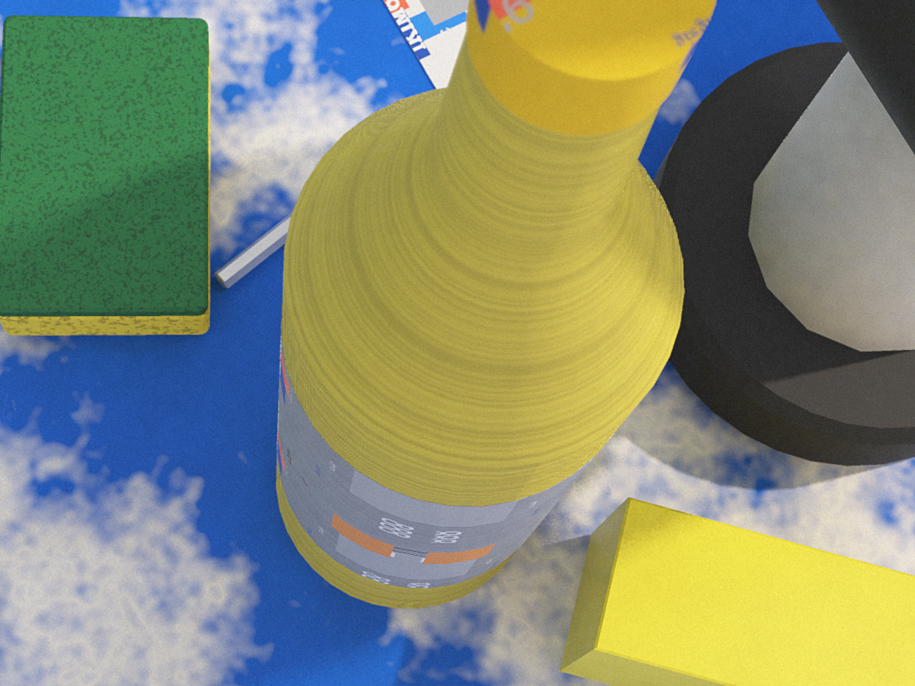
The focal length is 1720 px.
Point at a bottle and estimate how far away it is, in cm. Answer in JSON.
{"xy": [478, 296], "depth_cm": 27.8}
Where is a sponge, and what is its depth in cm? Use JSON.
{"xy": [104, 175], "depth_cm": 49.1}
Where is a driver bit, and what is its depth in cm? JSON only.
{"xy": [254, 254], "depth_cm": 51.0}
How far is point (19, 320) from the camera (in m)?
0.48
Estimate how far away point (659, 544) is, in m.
0.45
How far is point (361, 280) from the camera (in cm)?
29.4
